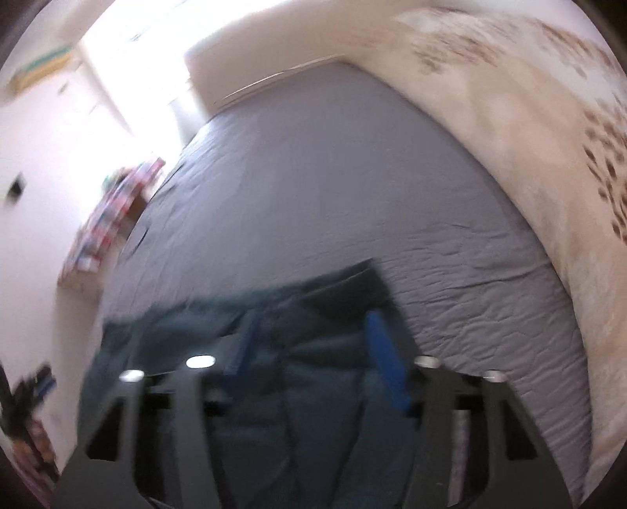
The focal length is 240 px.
From where this photo was taken, how far away is the point at (371, 83)? Tell me briefly. The point at (371, 83) sits 729 mm from the camera.
What's nearer the camera in this picture, the point at (309, 213) or the point at (192, 172)? Use a full sentence. Of the point at (309, 213) and the point at (192, 172), the one in front from the camera's view is the point at (309, 213).
does the point at (293, 144) sit further than 300 mm away from the lens
Return a boolean. true
Say the depth of the point at (348, 346). Use a full sentence. The point at (348, 346) has a depth from the camera of 239 mm.
For the log: distance between the point at (267, 83) and the point at (510, 293)? Use a full sentence. The real-world distance between the point at (267, 83) and the point at (510, 293) is approximately 1686 mm.
I want to know how far the point at (510, 293) is from the camera. Use a full sentence. Measured from the camera, the point at (510, 293) is 208 mm away.
Estimate depth: the point at (267, 83). Use a full sentence. The distance between the lens and the point at (267, 83) is 1284 mm.
Measure the point at (309, 213) to the point at (192, 172), straight line. Use a full sentence. As the crow flies, the point at (309, 213) to the point at (192, 172) is 624 mm.
